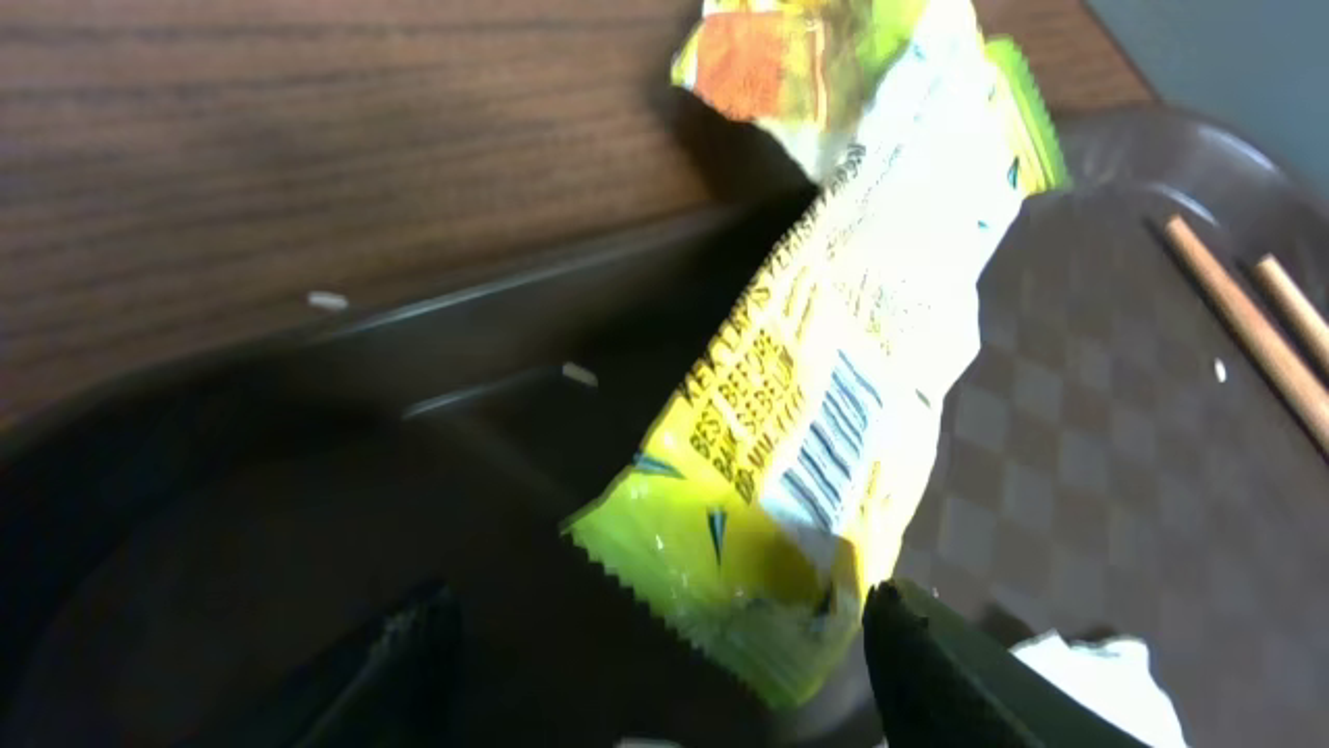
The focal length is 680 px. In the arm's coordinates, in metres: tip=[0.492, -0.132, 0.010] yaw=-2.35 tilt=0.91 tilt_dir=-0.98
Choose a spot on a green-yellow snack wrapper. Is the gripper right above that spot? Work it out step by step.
Green-yellow snack wrapper: at (744, 526)
Spot straight below the gripper: (663, 614)
Error right in the picture ≈ 0.005 m
Error up in the picture ≈ 0.009 m
Picture right, in the arm's axes = (cos(yaw), sin(yaw)) = (cos(-2.35), sin(-2.35)) = (-0.703, -0.711)
Picture up, in the arm's axes = (-sin(yaw), cos(yaw)) = (0.711, -0.703)
Move = error right × picture right + error up × picture up = 0.005 × (-0.703, -0.711) + 0.009 × (0.711, -0.703) = (0.003, -0.010) m
New position = tip + move = (0.492, -0.132) + (0.003, -0.010) = (0.495, -0.142) m
Length of the move = √(0.003² + (-0.010)²) = 0.010 m
Lined up (within 0.02 m)? 0.010 < 0.02, so yes
